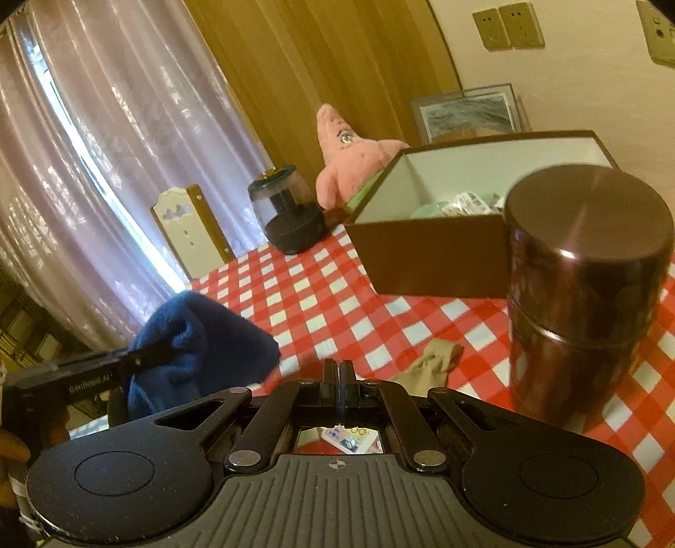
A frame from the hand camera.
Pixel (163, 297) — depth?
1610 mm
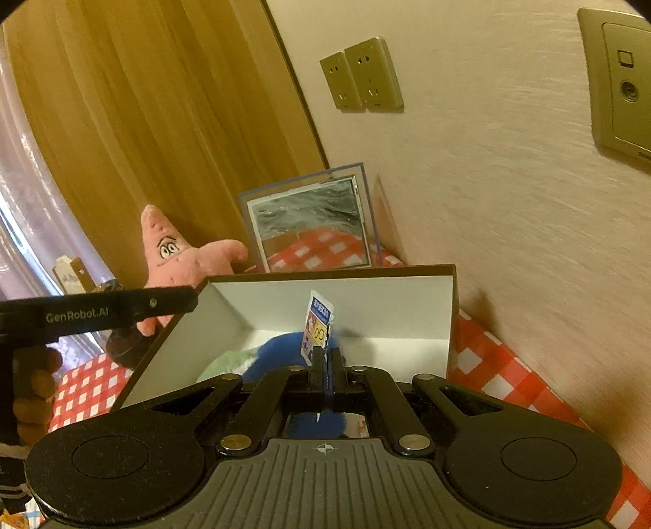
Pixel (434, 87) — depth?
226 mm
